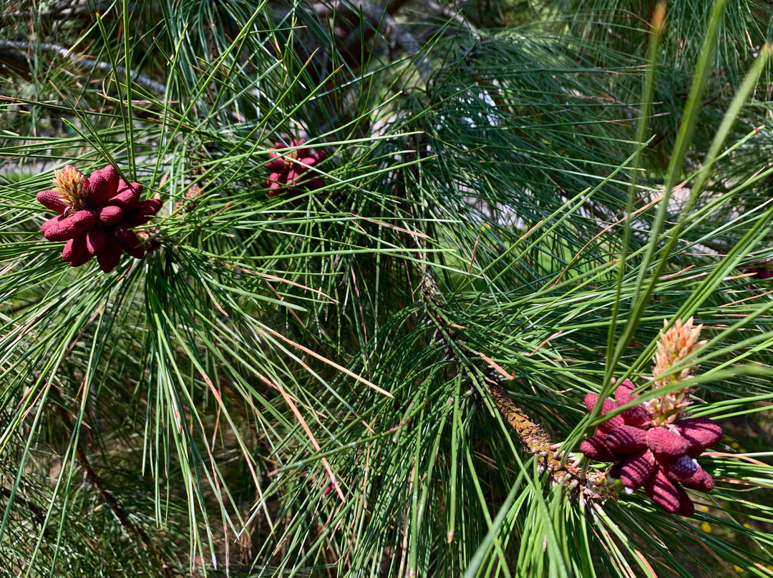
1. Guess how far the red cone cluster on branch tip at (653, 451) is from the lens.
From the lens, the red cone cluster on branch tip at (653, 451) is about 31.7 cm away.
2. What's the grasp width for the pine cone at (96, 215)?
A grasp on the pine cone at (96, 215) requires a jaw opening of about 5.9 cm.
